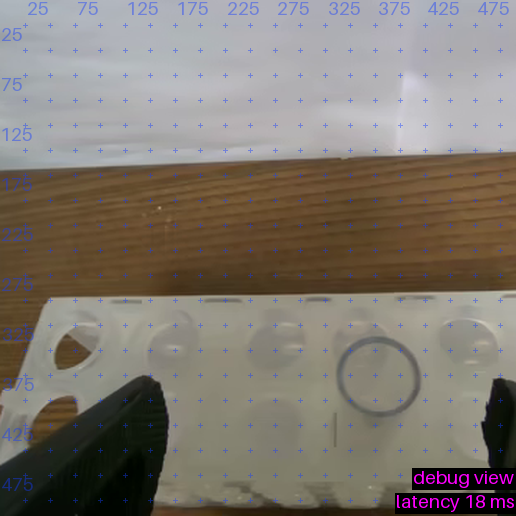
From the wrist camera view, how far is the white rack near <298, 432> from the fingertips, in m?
0.037
